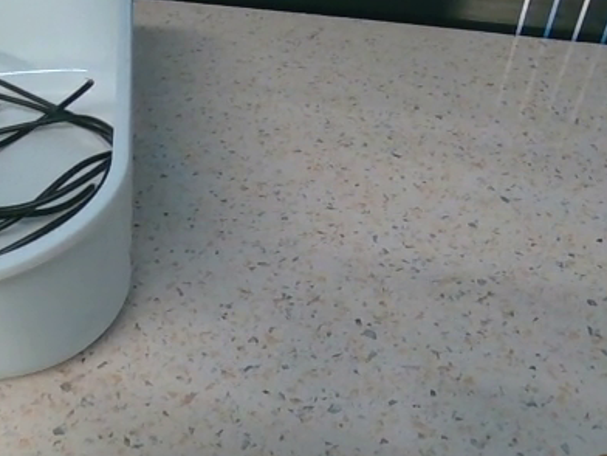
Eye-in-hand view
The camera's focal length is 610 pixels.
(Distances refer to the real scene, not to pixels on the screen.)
Say how far pixel [75, 275] is from pixel [120, 38].

12.3 cm

How far from the camera would you say pixel [579, 349] is?

22.4 cm

So which is further, pixel [75, 275] or pixel [185, 174]?

pixel [185, 174]

What's the length of the vector from pixel [112, 400] to pixel [185, 174]?

12.8 cm

At what distance from the camera does pixel [112, 400] appear?

20.0 cm

From the camera, how far is pixel [216, 238]?

26.3 cm

Which has more distance from the camera: pixel [120, 38] or pixel [129, 438]?

pixel [120, 38]

